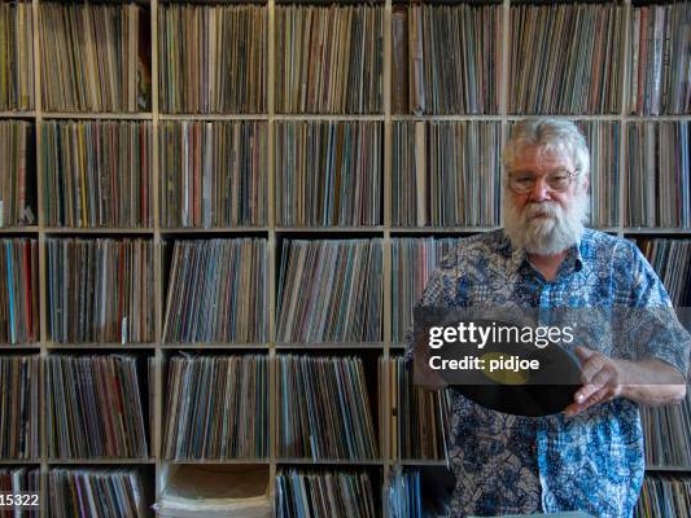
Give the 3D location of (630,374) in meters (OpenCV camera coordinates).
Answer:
(0.49, 0.20, 1.14)

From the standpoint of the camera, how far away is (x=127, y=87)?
6.71 ft

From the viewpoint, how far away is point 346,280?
2.06 metres

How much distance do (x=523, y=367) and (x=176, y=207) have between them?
1.32 meters

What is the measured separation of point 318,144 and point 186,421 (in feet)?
3.18

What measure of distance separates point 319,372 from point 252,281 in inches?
14.0

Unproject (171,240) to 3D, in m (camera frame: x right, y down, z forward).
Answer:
(-0.57, -0.06, 2.15)

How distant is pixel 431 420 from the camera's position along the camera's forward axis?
2033mm

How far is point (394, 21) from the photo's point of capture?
2.01m

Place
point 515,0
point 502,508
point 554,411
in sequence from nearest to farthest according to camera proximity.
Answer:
1. point 554,411
2. point 502,508
3. point 515,0

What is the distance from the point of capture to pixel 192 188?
6.70 ft

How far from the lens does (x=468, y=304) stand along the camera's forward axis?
53.7 inches

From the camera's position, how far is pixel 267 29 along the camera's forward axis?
202 cm

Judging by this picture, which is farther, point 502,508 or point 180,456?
point 180,456

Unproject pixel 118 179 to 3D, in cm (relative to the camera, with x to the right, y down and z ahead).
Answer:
(-71, -25, 204)

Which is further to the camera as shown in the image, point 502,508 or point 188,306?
point 188,306

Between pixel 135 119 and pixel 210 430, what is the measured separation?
101 cm

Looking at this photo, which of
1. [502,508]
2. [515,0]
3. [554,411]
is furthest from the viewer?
[515,0]

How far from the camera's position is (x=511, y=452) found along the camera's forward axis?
1.36m

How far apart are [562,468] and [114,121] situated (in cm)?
162

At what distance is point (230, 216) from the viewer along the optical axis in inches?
80.7

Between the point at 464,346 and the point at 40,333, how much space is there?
1512mm

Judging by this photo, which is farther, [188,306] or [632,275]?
[188,306]
